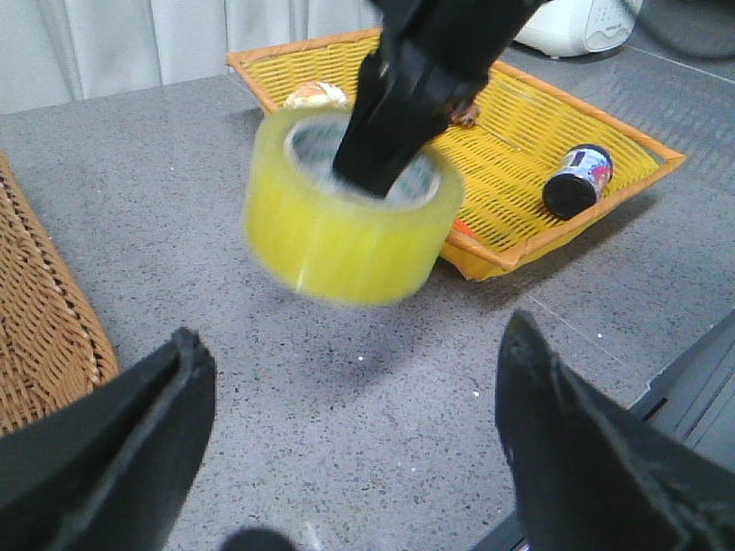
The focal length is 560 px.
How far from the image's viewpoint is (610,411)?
0.08m

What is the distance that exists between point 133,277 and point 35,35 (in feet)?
1.12

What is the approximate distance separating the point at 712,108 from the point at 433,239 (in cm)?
71.8

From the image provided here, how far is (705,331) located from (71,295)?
44.4cm

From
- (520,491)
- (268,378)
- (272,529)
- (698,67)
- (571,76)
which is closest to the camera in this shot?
(520,491)

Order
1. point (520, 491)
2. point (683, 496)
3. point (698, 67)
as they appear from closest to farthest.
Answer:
1. point (683, 496)
2. point (520, 491)
3. point (698, 67)

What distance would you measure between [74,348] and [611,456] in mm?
302

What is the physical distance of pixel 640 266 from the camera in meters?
0.50

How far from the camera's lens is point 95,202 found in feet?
1.68

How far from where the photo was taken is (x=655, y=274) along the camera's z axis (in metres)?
0.49

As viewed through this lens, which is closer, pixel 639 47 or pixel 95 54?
pixel 95 54

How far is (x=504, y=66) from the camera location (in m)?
0.65

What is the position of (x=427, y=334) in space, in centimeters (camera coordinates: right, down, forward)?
(4.3, 6.2, 41.2)

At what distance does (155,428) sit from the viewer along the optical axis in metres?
0.08

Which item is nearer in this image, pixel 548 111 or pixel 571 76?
pixel 548 111

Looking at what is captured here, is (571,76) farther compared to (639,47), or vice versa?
(639,47)

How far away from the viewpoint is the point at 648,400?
15.55 inches

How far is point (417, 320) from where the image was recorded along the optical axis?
42.1cm

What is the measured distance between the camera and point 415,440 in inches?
13.46

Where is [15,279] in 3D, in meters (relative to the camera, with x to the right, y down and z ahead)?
(-0.227, 0.019, 0.365)

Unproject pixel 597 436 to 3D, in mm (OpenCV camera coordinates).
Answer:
(32, 26, 79)

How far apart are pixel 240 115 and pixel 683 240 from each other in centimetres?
49.3

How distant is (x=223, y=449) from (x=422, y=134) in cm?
21.0
